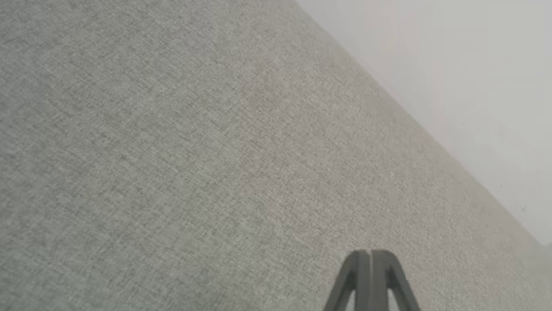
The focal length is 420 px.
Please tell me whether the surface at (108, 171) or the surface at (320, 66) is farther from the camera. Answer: the surface at (320, 66)
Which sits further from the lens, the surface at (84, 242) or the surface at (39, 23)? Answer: the surface at (39, 23)
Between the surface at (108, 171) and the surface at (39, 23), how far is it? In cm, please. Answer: 7.7 centimetres
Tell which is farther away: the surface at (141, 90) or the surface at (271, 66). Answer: the surface at (271, 66)
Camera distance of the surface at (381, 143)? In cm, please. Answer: 31.7 centimetres
